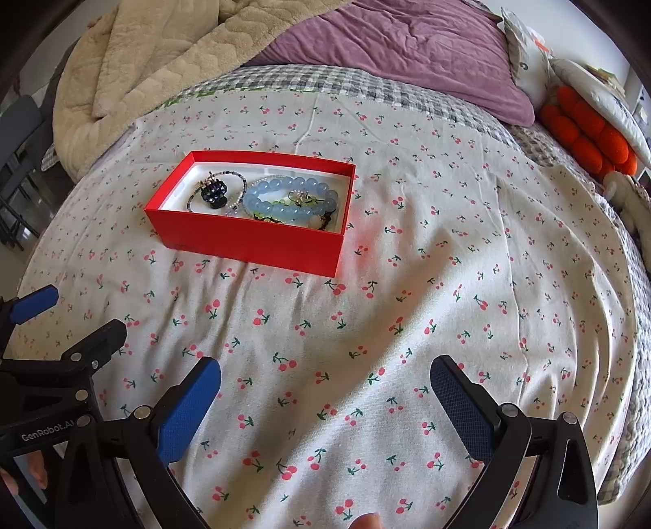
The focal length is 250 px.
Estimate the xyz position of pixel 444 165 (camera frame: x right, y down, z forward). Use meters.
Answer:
(0.157, -0.162, 0.280)

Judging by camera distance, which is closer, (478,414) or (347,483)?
(478,414)

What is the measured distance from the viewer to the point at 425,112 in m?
0.336

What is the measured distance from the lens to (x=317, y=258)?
0.194 m

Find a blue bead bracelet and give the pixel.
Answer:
[284,200]

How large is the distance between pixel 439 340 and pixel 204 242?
0.218 meters

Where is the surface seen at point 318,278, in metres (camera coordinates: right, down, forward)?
(-0.007, -0.006, 0.214)

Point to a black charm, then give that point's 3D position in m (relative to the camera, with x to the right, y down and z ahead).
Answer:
(214, 191), at (-0.097, -0.083, 0.191)

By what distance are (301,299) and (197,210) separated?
12.4 cm

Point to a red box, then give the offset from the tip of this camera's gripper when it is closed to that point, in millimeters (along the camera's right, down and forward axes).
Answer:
(243, 240), offset (-67, -73, 60)

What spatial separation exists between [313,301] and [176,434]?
15.0 centimetres

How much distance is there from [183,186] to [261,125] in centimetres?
19.6

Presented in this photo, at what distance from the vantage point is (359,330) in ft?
0.621

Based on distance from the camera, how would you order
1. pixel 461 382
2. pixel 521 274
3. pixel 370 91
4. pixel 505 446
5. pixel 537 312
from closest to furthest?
pixel 505 446 → pixel 461 382 → pixel 537 312 → pixel 521 274 → pixel 370 91

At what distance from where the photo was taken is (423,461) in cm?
14.1

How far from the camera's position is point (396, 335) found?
0.170 meters

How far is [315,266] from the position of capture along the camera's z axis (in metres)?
0.205

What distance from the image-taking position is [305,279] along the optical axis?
212mm

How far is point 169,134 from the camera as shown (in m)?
0.313

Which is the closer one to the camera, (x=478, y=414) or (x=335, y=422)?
(x=478, y=414)
